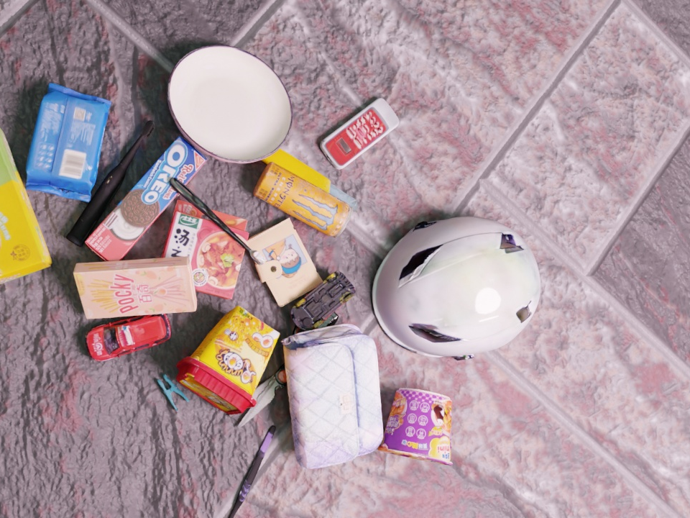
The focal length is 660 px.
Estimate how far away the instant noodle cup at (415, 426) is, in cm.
99.5
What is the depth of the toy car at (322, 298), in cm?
99.4
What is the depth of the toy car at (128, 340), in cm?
93.7
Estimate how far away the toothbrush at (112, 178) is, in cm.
95.8
